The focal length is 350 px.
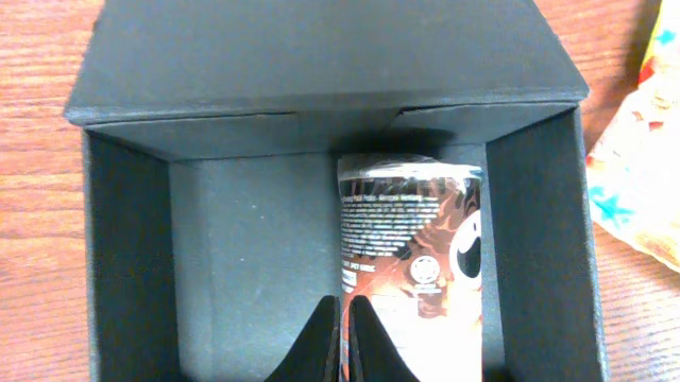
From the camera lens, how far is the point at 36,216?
191mm

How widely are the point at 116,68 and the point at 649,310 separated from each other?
0.332m

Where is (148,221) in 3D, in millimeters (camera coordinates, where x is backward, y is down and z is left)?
(-167, 14, 95)

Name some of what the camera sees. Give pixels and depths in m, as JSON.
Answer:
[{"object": "can", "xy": [409, 239], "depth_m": 0.143}]

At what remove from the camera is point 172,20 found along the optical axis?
0.457 ft

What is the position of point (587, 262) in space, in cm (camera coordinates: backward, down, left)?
(-14.2, 2.9, -10.1)

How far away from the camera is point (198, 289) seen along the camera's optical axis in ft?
0.644

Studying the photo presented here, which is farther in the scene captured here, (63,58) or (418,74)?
(63,58)

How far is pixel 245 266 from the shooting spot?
20.0cm

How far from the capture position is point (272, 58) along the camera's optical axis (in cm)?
13.6

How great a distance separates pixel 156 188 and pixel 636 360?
0.316m

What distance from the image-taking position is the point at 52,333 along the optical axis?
18.9 centimetres

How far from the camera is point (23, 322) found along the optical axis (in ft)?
0.616

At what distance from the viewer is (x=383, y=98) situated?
0.135m

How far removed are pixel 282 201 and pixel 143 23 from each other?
108 mm

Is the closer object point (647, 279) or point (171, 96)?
point (171, 96)

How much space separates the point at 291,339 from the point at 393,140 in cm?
12.9

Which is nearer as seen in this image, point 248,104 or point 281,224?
point 248,104
